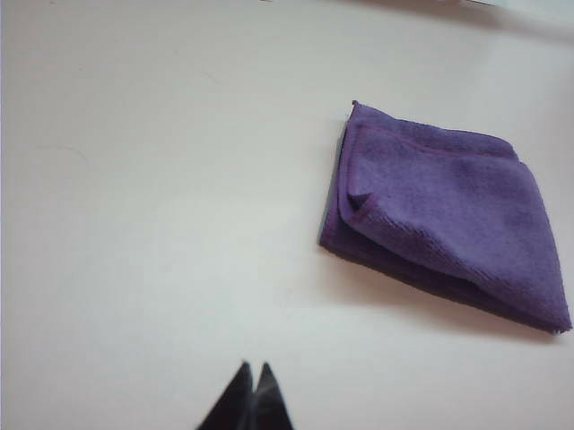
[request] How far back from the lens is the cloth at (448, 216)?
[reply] It's about 0.270 m away.
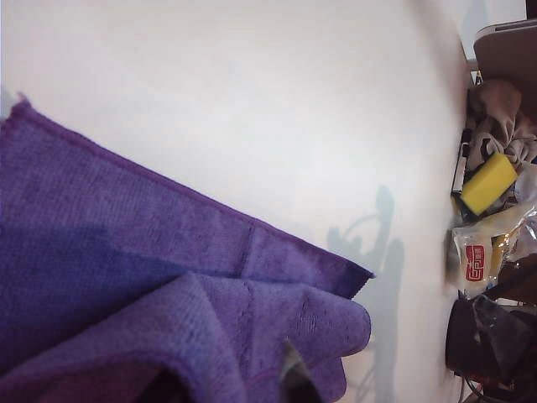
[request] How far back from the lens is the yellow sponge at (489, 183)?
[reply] It's about 0.701 m away.
